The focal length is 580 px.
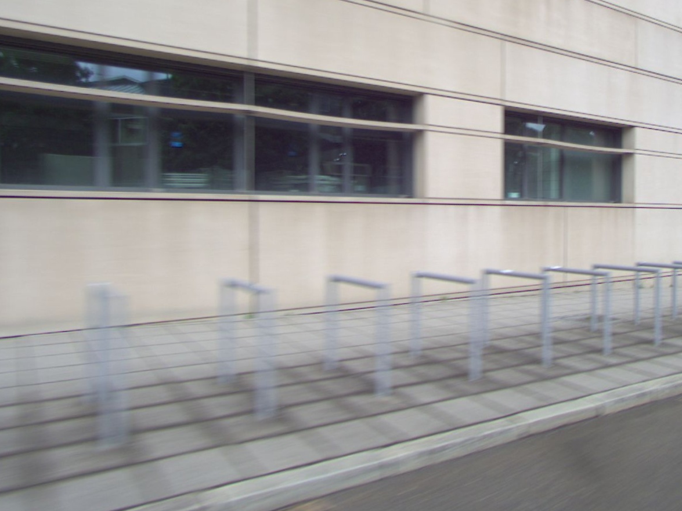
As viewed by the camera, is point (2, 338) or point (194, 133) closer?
point (2, 338)

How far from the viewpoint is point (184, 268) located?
7.82 metres

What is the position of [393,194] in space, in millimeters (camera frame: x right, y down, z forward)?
(930, -1030, 9932)

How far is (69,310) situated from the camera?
23.7ft

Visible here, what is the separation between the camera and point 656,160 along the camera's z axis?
12.7 m

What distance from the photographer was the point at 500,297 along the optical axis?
33.7 feet

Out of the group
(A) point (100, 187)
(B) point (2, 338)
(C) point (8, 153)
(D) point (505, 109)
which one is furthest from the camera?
(D) point (505, 109)

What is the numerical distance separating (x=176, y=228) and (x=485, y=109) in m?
5.71

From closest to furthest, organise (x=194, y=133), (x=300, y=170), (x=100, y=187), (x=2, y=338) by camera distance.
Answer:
1. (x=2, y=338)
2. (x=100, y=187)
3. (x=194, y=133)
4. (x=300, y=170)

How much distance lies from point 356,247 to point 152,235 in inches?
116

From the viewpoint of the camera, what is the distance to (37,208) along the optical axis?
699cm

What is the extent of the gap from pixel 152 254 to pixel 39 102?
7.26 feet

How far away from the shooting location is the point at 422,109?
9618mm

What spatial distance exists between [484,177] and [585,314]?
3.03 metres

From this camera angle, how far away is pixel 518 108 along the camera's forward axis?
10946 millimetres

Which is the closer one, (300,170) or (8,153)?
(8,153)

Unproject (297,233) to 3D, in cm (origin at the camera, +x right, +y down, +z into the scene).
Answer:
(-62, -31, 856)

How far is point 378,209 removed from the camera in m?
9.16

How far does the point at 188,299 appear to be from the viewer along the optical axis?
778cm

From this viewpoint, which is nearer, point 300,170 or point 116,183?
point 116,183

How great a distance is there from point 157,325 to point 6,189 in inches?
86.7

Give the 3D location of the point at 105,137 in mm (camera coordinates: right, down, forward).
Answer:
(-3006, -1474, 7789)

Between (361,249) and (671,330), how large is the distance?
15.0 ft
